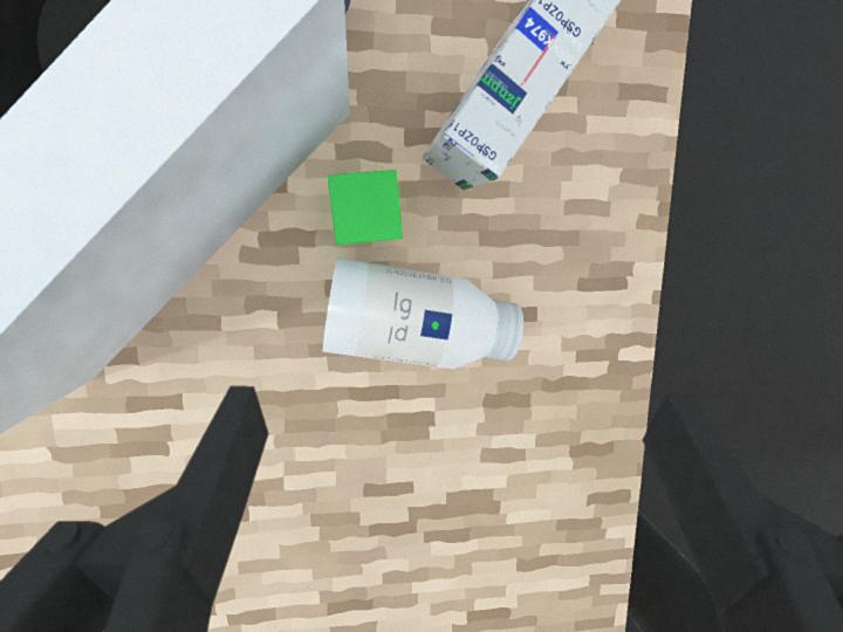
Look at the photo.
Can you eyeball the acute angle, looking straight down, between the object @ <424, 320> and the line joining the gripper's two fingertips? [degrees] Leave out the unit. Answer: 9
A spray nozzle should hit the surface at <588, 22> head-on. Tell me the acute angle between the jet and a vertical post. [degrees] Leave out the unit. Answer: 0
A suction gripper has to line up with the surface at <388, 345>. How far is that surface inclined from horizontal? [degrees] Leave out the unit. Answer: 31
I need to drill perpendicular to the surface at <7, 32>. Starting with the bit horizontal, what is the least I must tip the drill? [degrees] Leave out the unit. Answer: 6
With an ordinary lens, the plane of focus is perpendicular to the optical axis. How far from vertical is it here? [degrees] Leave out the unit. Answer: 76
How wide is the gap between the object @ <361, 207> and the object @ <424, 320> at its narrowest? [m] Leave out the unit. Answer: 0.006
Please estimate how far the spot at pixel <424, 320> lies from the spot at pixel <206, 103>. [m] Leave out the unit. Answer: 0.126
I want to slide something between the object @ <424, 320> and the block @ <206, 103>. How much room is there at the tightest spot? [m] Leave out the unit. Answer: 0.044
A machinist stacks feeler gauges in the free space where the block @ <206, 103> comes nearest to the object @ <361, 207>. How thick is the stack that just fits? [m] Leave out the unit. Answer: 0.016
